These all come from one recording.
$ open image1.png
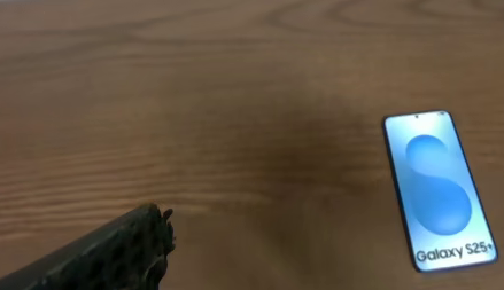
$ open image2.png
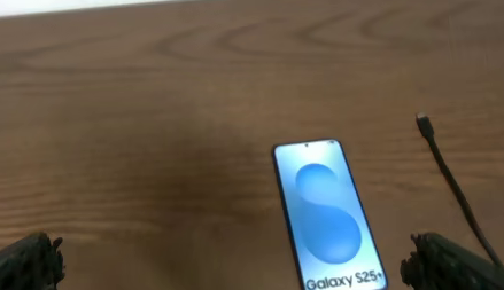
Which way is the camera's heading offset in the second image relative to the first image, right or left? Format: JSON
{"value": "right"}
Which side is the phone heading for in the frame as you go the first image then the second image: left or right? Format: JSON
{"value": "left"}
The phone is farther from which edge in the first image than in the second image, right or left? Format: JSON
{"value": "left"}
